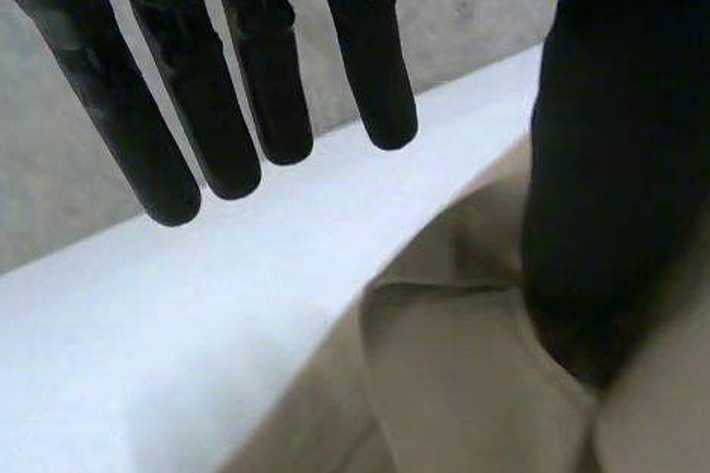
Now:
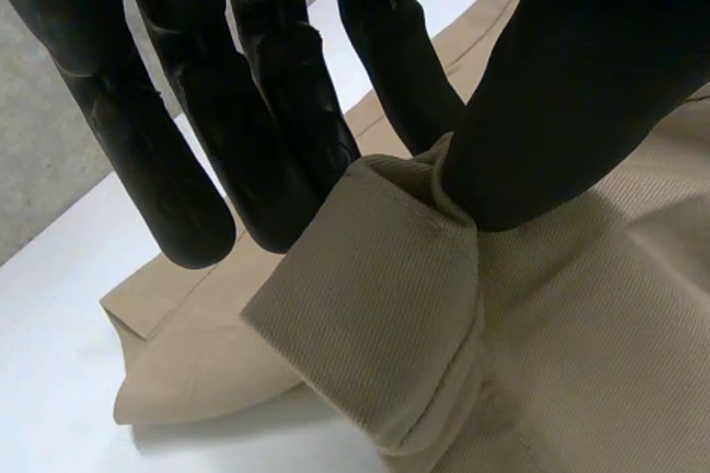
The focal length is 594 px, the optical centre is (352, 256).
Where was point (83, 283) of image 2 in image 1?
[161, 270]
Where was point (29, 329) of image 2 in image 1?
[84, 302]
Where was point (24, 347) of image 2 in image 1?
[69, 320]
